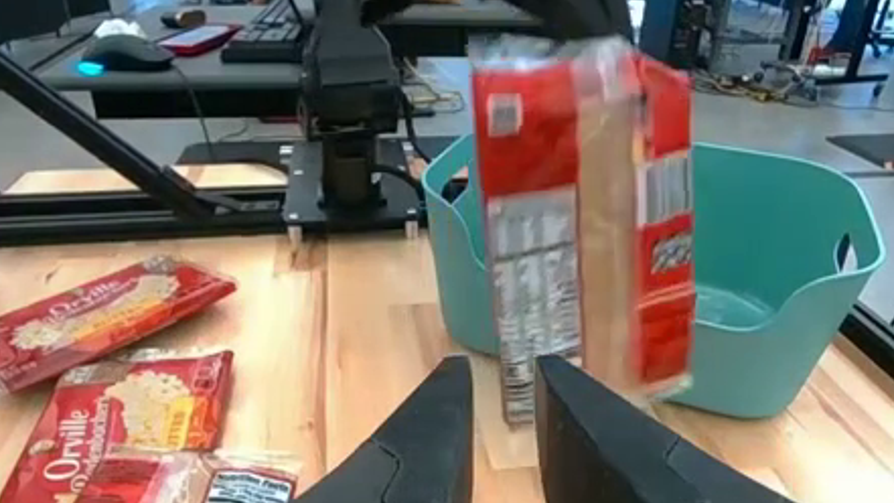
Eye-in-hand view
* **L/R of the teal basket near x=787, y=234 w.r.t. gripper:** Right
* **the popcorn bag near x=43, y=337 fingertip range:** 16.7 inches
* **the teal basket ahead of fingertips along the tool axis:** 14.5 inches
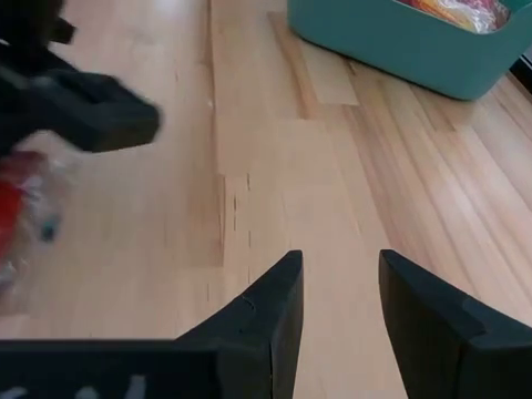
* **L/R of the teal basket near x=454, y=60 w.r.t. gripper:** Right
* **the popcorn bag near x=9, y=210 fingertip range:** 7.1 inches
* **the teal basket ahead of fingertips along the tool axis:** 10.9 inches
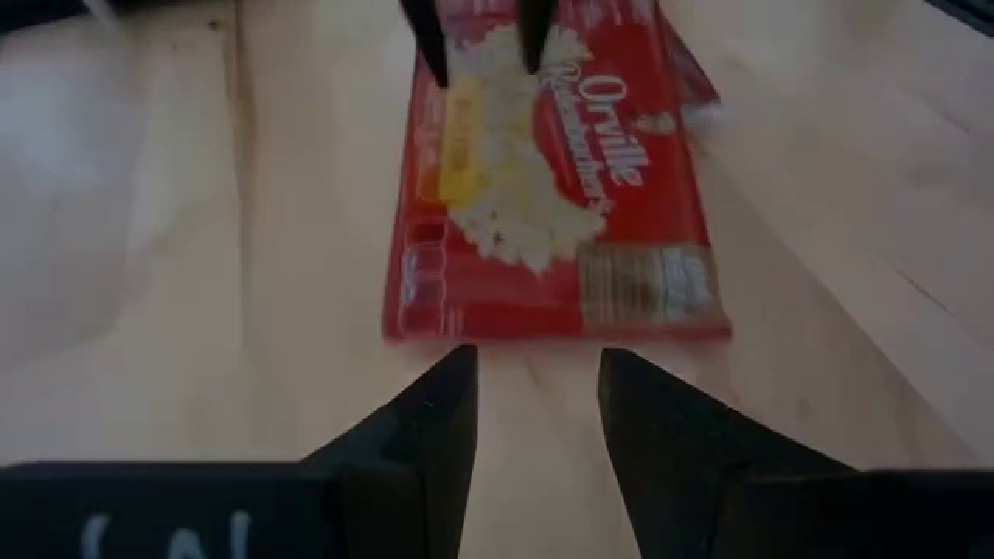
* **the popcorn bag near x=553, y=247 fingertip range:** 2.4 inches
